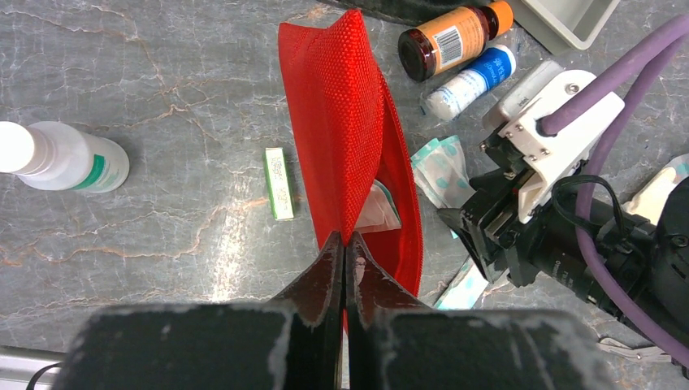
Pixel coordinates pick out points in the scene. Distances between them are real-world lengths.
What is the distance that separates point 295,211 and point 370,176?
7.77 inches

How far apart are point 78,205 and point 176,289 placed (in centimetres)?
10.6

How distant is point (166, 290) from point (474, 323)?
32.3 centimetres

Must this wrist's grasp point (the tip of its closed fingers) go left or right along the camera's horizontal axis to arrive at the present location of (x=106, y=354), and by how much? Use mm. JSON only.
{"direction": "left", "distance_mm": 20}

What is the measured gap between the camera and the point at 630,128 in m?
0.367

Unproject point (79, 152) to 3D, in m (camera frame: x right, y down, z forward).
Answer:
(-0.177, -0.029, 0.227)

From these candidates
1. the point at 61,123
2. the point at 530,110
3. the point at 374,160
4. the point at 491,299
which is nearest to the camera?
the point at 374,160

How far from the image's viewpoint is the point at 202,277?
303mm

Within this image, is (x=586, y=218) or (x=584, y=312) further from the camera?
(x=584, y=312)

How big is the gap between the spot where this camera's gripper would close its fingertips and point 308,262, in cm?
17.6

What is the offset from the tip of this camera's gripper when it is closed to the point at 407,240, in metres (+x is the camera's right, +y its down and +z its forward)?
(0.031, 0.004, 0.030)

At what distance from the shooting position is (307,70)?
11.1 cm

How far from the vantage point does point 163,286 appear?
298 millimetres

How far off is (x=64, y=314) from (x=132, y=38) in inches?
9.30

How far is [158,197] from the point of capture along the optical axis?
0.297 m

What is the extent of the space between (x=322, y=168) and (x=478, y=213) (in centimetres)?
12.1

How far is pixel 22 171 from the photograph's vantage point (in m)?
0.201

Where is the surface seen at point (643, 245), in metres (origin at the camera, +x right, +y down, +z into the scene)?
(0.152, 0.026, 0.181)

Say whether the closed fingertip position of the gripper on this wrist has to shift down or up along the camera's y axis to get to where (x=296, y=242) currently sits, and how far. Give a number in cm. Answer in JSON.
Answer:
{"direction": "down", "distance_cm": 2.3}

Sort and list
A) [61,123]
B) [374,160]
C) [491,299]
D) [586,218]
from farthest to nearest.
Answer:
[491,299], [61,123], [586,218], [374,160]

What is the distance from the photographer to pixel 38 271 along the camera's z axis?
284 millimetres

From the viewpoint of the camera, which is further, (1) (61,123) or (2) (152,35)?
(2) (152,35)

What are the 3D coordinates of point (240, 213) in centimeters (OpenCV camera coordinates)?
(-9.6, 1.5, 30.8)

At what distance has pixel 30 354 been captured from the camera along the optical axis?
0.283 m

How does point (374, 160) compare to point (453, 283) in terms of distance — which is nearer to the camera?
point (374, 160)

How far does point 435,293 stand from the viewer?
1.100 feet

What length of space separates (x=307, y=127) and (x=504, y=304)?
0.304 metres
